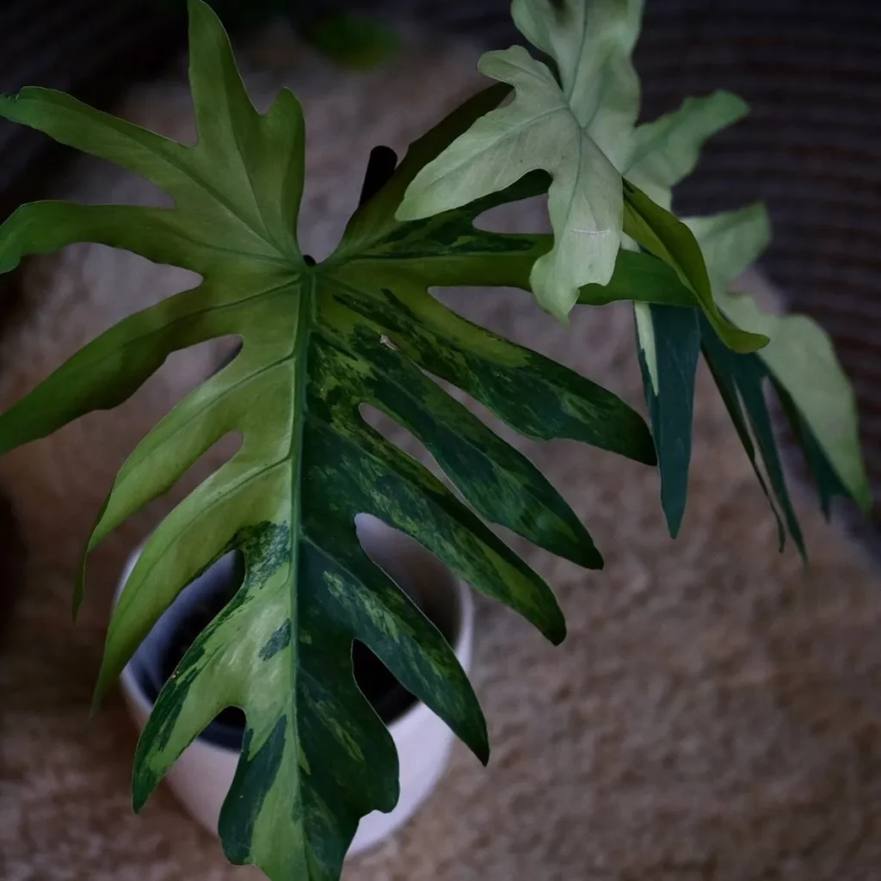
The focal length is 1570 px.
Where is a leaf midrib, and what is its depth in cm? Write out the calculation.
Pixel: (296, 506)
Edge pixels: (304, 849), (309, 272)
Span in pixels = √((309 − 304)² + (849 − 272)²) = 577 px
Real span ≈ 18.1 cm
Distance = focal length × real span ÷ span in pixels = 1570 × 18.1 ÷ 577 = 49.2 cm
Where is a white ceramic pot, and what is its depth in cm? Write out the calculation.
Pixel: (407, 729)
Edge pixels: (140, 726), (471, 636)
Span in pixels = √((471 − 140)² + (726 − 636)²) = 343 px
Real span ≈ 13.0 cm
Distance = focal length × real span ÷ span in pixels = 1570 × 13.0 ÷ 343 = 59.5 cm
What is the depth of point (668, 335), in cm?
49.5
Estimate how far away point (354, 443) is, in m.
0.486
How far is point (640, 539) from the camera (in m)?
0.758
